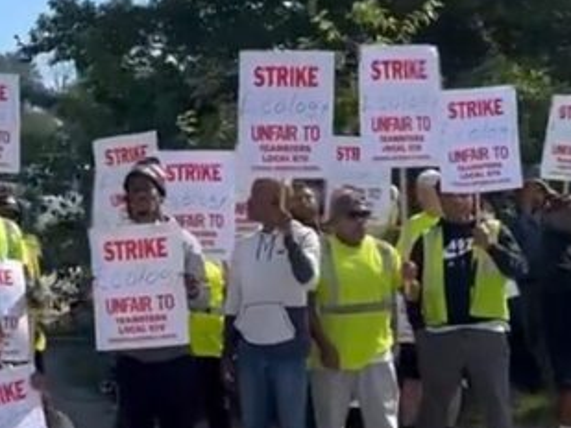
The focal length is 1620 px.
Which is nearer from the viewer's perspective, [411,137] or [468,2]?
[411,137]

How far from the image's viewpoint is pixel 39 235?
15.9 m

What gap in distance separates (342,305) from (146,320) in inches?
42.9

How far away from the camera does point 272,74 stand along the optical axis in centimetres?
965

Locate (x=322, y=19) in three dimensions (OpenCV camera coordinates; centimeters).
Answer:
(32, -170, 1419)

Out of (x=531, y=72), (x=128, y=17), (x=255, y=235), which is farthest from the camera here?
(x=128, y=17)

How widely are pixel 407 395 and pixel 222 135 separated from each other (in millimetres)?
3429

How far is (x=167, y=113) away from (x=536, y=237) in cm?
693

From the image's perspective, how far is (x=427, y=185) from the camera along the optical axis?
32.9 feet

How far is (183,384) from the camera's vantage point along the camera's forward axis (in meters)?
8.38

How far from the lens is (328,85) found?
9720mm

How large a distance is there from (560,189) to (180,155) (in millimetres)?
3984

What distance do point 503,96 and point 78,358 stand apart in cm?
755

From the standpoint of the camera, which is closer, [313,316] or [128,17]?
[313,316]

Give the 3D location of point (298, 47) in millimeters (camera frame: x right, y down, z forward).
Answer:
(123, -1615, 15727)

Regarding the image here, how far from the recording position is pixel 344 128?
12.7 meters

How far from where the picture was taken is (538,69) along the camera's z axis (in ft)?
53.2

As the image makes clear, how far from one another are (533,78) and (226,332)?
7.07m

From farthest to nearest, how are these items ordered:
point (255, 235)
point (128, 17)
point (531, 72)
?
point (128, 17)
point (531, 72)
point (255, 235)

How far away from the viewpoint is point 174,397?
8.31m

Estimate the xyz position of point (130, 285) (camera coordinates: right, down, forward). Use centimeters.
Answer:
(-79, 36, 827)

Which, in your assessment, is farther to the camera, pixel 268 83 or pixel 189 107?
pixel 189 107

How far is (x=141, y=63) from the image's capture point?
59.0ft
